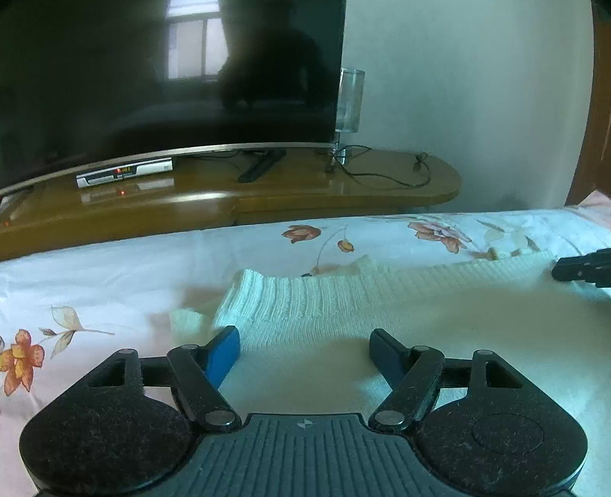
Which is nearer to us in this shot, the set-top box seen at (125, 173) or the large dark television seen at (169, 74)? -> The large dark television.
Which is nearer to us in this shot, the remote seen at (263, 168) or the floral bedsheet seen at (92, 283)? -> The floral bedsheet.
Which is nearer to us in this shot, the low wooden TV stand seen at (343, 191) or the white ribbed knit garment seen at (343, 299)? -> The white ribbed knit garment.
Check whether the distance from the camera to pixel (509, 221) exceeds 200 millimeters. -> Yes.
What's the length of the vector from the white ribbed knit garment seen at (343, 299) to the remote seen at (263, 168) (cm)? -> Around 52.2 centimeters.
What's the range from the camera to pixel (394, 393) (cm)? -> Around 6.8 centimeters.
